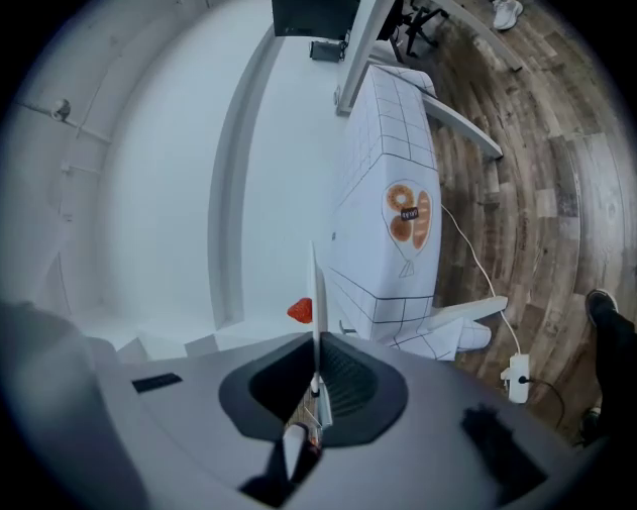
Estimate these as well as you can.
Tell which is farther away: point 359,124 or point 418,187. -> Point 359,124
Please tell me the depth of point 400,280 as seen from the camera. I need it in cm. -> 27.6 centimeters
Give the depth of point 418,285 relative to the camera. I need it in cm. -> 28.1 centimeters
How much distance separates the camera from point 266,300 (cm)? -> 94.7 centimeters
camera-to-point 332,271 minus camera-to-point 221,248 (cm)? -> -13.7 centimeters
